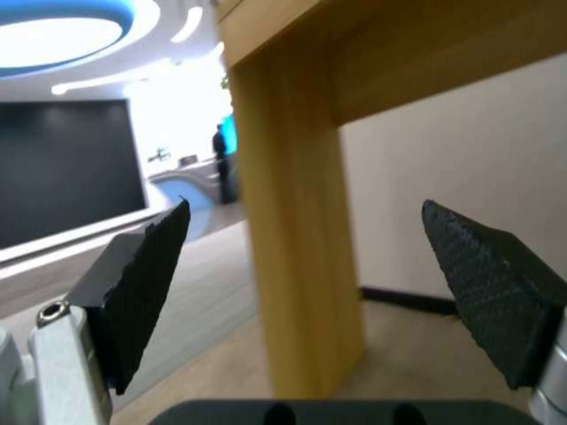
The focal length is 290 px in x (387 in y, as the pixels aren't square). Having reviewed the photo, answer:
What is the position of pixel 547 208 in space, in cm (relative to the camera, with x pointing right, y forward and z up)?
(72.4, 78.9, 0.9)

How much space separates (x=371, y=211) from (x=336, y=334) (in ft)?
1.505

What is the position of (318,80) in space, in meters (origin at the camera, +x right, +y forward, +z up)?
(0.095, 0.824, 0.284)

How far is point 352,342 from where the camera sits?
936 millimetres

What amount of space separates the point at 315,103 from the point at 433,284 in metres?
0.666

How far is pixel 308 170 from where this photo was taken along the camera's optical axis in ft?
2.587

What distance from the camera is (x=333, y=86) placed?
87.3 cm

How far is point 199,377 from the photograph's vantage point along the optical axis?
1014 mm

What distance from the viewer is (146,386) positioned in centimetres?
104.6

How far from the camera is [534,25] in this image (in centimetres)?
54.2

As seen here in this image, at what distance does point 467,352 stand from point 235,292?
43.87 inches

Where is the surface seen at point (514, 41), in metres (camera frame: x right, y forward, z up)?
(0.455, 0.566, 0.254)

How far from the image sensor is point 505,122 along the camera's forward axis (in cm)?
81.8

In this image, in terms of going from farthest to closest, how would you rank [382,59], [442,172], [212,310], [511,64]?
[212,310] > [442,172] > [382,59] > [511,64]

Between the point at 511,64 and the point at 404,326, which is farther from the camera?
the point at 404,326

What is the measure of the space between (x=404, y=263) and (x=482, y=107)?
1.580 ft

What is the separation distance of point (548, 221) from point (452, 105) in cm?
35.5

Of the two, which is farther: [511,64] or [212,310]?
[212,310]

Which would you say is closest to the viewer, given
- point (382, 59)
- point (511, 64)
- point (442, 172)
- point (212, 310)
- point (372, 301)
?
point (511, 64)

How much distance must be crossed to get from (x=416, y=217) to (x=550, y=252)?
1.205 ft

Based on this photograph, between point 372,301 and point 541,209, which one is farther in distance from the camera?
point 372,301

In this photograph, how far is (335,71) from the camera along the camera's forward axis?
86.1 cm

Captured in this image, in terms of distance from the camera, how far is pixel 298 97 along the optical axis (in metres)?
0.766
